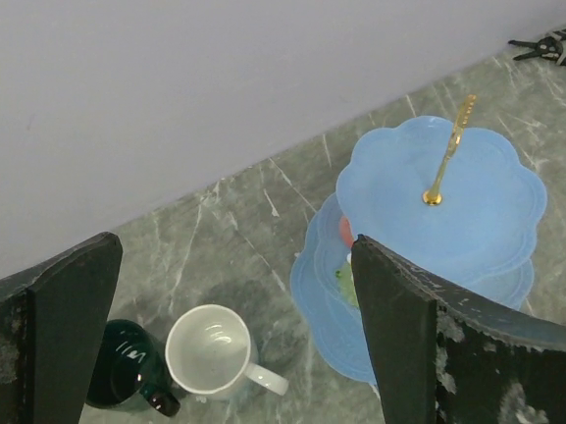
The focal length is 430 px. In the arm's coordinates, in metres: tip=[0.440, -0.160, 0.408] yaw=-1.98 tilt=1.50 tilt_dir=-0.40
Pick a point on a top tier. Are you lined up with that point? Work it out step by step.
Top tier: at (467, 238)
Spot straight below the gripper: (298, 410)
Offset right in the picture ≈ 0.147 m
Offset up in the picture ≈ 0.087 m
Picture right, in the arm's axes = (cos(yaw), sin(yaw)) = (cos(-1.98), sin(-1.98)) = (-0.398, -0.917)
Picture up, in the arm's axes = (-sin(yaw), cos(yaw)) = (0.917, -0.398)
Move = offset right × picture right + offset up × picture up = 0.147 × (-0.398, -0.917) + 0.087 × (0.917, -0.398) = (0.021, -0.169) m
Goal = tip + move = (0.440, -0.160) + (0.021, -0.169) = (0.461, -0.329) m
Length of the move = √(0.021² + (-0.169)²) = 0.170 m
Lined up (within 0.02 m)? 0.170 ≥ 0.02, so no
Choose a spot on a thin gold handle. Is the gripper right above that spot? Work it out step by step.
Thin gold handle: at (433, 197)
Spot straight below the gripper: (298, 410)
Offset right in the picture ≈ 0.129 m
Offset up in the picture ≈ 0.123 m
Picture right, in the arm's axes = (cos(yaw), sin(yaw)) = (cos(-1.98), sin(-1.98)) = (-0.398, -0.917)
Picture up, in the arm's axes = (-sin(yaw), cos(yaw)) = (0.917, -0.398)
Move = offset right × picture right + offset up × picture up = 0.129 × (-0.398, -0.917) + 0.123 × (0.917, -0.398) = (0.061, -0.167) m
Goal = tip + move = (0.440, -0.160) + (0.061, -0.167) = (0.501, -0.327) m
Length of the move = √(0.061² + (-0.167)²) = 0.178 m
Lined up (within 0.02 m)? 0.178 ≥ 0.02, so no
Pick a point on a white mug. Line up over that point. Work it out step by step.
White mug: at (210, 345)
Spot straight below the gripper: (298, 410)
Offset right in the picture ≈ -0.097 m
Offset up in the picture ≈ 0.065 m
Picture right, in the arm's axes = (cos(yaw), sin(yaw)) = (cos(-1.98), sin(-1.98)) = (-0.398, -0.917)
Picture up, in the arm's axes = (-sin(yaw), cos(yaw)) = (0.917, -0.398)
Move = offset right × picture right + offset up × picture up = -0.097 × (-0.398, -0.917) + 0.065 × (0.917, -0.398) = (0.098, 0.063) m
Goal = tip + move = (0.440, -0.160) + (0.098, 0.063) = (0.538, -0.097) m
Length of the move = √(0.098² + 0.063²) = 0.117 m
Lined up before the move (within 0.02 m)? 0.117 ≥ 0.02, so no
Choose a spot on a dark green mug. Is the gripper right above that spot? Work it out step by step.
Dark green mug: at (137, 350)
Spot straight below the gripper: (298, 410)
Offset right in the picture ≈ -0.191 m
Offset up in the picture ≈ 0.065 m
Picture right, in the arm's axes = (cos(yaw), sin(yaw)) = (cos(-1.98), sin(-1.98)) = (-0.398, -0.917)
Picture up, in the arm's axes = (-sin(yaw), cos(yaw)) = (0.917, -0.398)
Move = offset right × picture right + offset up × picture up = -0.191 × (-0.398, -0.917) + 0.065 × (0.917, -0.398) = (0.136, 0.149) m
Goal = tip + move = (0.440, -0.160) + (0.136, 0.149) = (0.576, -0.011) m
Length of the move = √(0.136² + 0.149²) = 0.202 m
Lined up (within 0.02 m)? 0.202 ≥ 0.02, so no
